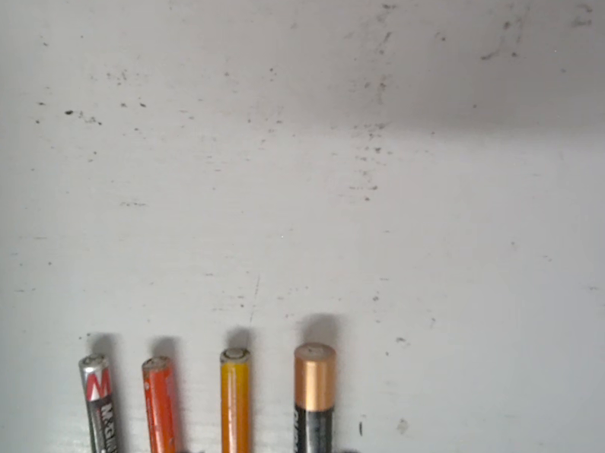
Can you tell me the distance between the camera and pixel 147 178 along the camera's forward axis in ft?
0.564

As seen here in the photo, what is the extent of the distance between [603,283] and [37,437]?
0.205 metres

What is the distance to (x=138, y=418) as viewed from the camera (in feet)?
0.613

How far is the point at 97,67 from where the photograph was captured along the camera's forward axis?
0.166 m

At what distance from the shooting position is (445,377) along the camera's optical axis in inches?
7.20

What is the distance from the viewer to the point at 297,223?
0.174 meters

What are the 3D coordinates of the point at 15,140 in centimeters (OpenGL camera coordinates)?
(-10.1, 2.8, -17.0)

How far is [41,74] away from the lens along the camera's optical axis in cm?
16.6

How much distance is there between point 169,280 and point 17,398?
2.91 inches

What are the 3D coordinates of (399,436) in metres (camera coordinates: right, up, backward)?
(0.032, -0.067, -0.187)

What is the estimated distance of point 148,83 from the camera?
0.546 feet

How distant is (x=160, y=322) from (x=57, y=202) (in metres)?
0.054

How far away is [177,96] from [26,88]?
54mm

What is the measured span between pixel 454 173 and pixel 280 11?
0.246 feet

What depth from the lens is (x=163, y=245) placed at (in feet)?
0.577

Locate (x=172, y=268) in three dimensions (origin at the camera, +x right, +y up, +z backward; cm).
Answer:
(-4.6, -1.3, -17.7)

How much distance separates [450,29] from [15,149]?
15.1cm

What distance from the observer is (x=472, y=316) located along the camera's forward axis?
179 millimetres
